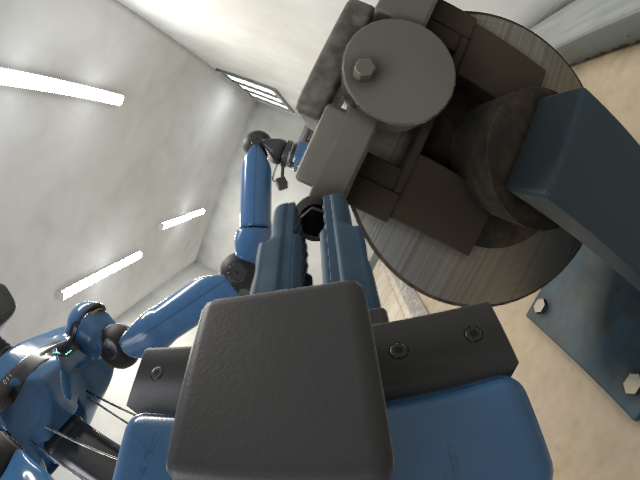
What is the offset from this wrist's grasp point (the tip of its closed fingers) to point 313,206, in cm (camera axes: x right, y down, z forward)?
(-0.1, -0.8, 0.3)

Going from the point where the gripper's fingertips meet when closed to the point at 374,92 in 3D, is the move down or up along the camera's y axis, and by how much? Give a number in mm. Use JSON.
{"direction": "up", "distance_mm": 64}

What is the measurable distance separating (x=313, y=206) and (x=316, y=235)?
0.016 m

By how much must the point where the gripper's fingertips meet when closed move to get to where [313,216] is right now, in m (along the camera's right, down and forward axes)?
(-0.001, -0.003, -0.004)

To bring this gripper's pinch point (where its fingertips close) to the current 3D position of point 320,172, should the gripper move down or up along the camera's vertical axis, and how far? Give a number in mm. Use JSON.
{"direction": "up", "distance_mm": 26}

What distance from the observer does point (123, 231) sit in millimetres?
2502

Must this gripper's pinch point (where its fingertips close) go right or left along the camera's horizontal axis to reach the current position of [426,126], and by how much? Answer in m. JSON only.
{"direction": "right", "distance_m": 0.069}

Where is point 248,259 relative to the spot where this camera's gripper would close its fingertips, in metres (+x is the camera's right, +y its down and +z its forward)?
(-0.153, 0.051, 0.523)

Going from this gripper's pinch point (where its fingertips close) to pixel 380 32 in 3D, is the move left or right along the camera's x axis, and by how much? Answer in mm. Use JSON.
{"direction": "right", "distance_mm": 34}

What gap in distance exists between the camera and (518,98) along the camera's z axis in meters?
0.139

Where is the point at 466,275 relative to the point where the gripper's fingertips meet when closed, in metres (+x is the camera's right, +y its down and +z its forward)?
(0.115, 0.036, 0.067)

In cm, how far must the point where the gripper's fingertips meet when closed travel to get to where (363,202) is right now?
4.9

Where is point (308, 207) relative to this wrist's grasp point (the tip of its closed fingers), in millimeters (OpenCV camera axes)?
(-3, -8, 3)

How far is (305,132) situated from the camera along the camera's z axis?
11.288ft

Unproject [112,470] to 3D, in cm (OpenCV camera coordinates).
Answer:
(-44.8, 49.8, 45.7)

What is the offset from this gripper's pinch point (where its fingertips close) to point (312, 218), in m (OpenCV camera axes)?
(-0.001, -0.002, -0.004)

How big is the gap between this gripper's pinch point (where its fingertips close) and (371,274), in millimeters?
63

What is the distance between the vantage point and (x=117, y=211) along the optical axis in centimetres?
228.5
